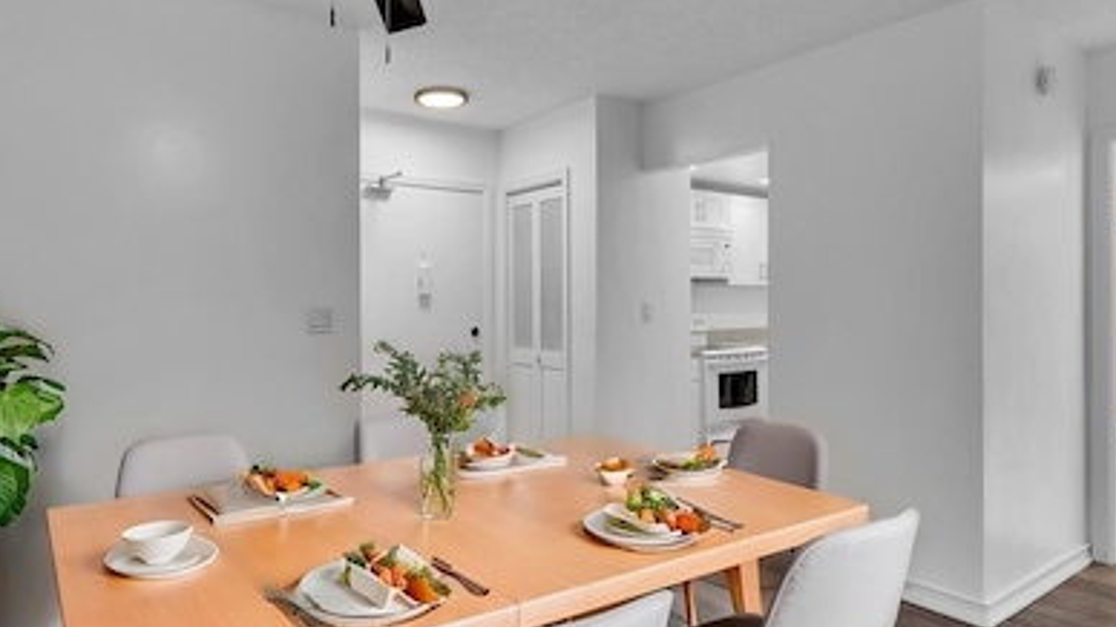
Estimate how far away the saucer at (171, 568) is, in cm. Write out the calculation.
Edges: (103, 566), (219, 553)
Real size ≈ 22.1 cm
Apparent size = √((219 − 103)² + (566 − 553)²) = 117 px
Focal length ≈ 740 px
Distance from the camera = focal length × real size / apparent size = 740 × 22.1 / 117 = 139.8 cm
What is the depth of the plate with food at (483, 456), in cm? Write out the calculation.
Edges: (459, 455), (516, 455)
Real size ≈ 17.2 cm
Apparent size = 516 − 459 = 57 px
Distance from the camera = focal length × real size / apparent size = 740 × 17.2 / 57 = 223.3 cm
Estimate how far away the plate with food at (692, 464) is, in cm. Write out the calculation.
Edges: (650, 472), (726, 459)
Real size ≈ 22.0 cm
Apparent size = √((726 − 650)² + (472 − 459)²) = 77 px
Distance from the camera = focal length × real size / apparent size = 740 × 22.0 / 77 = 211.4 cm
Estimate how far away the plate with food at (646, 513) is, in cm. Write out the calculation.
Edges: (583, 522), (710, 522)
Real size ≈ 28.0 cm
Apparent size = 710 − 583 = 127 px
Distance from the camera = focal length × real size / apparent size = 740 × 28.0 / 127 = 163.1 cm
